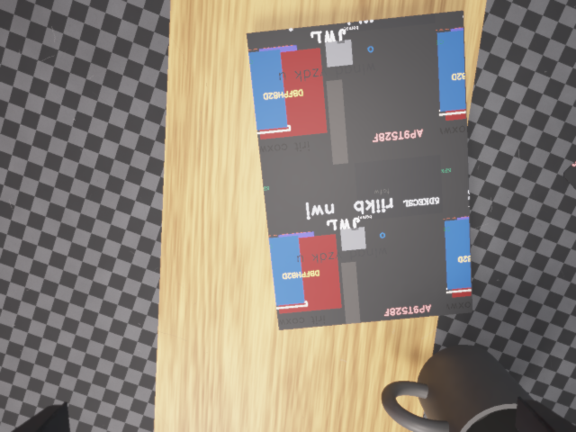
Where does the mug sit, left or right, with respect to the gripper? For the mug, it's right.
How do I reposition the tool tip sideways and up or down so it's aimed at the book? The offset is 0.050 metres right and 0.040 metres up.
How far is the point at [182, 332] from where the fingertips are? 0.253 metres, roughly.
What three-part shift, in the hand's frame, reaches the point at [153, 23]? Roughly 0.090 metres left, 0.134 metres up and 0.225 metres forward.
Say how far the tool tip is from the point at [393, 392]. About 0.229 metres.
Compute the distance along the gripper's forward axis from the finger tips to the book. Around 0.212 metres to go.
